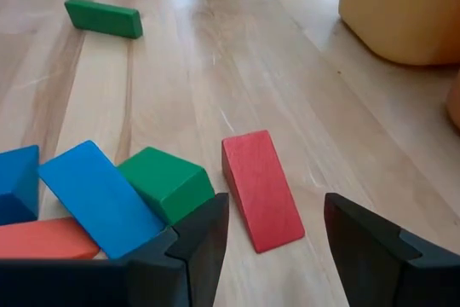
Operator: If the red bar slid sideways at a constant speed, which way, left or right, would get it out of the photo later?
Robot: right
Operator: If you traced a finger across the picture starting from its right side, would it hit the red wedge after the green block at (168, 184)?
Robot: no
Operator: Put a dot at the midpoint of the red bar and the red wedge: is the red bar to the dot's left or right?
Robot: left
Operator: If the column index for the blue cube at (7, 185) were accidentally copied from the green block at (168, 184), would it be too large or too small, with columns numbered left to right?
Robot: too large
